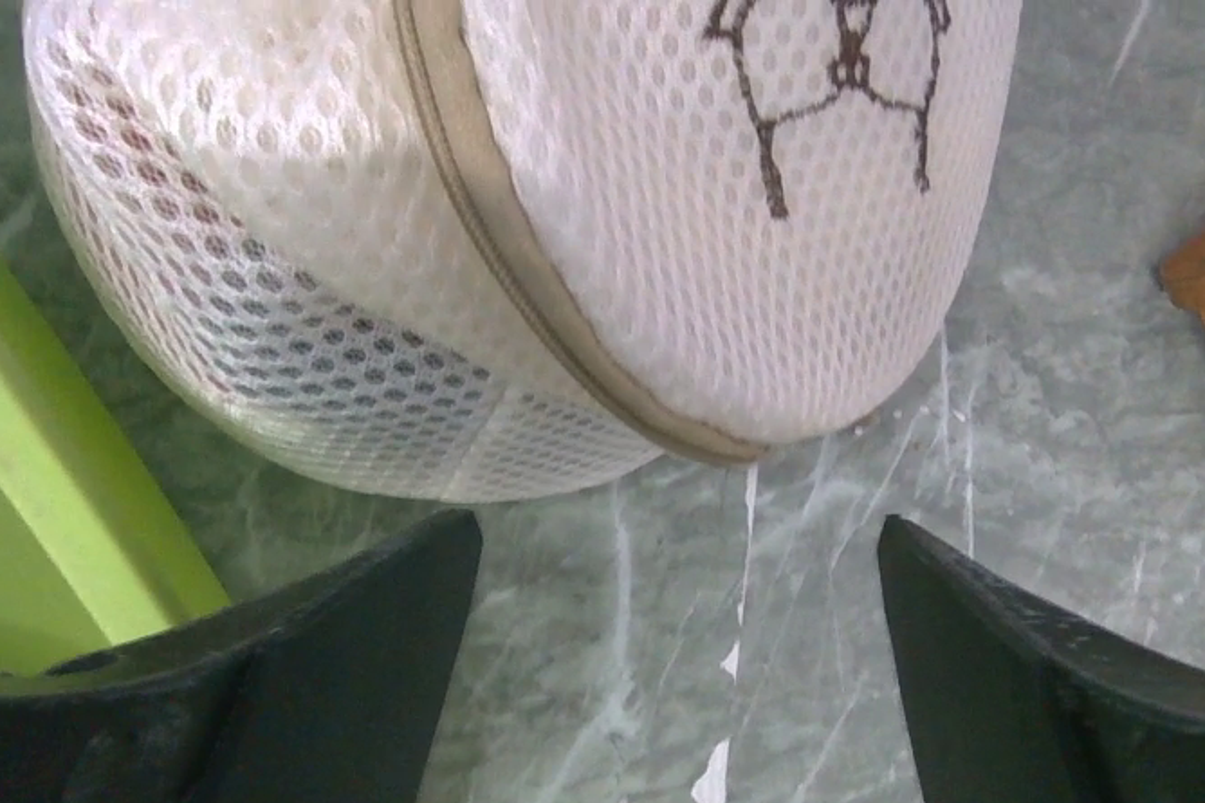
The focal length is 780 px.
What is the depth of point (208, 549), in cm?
18.7
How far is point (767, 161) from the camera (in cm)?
13.3
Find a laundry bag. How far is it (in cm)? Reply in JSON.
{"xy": [511, 244], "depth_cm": 9.9}
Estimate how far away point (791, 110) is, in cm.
13.2
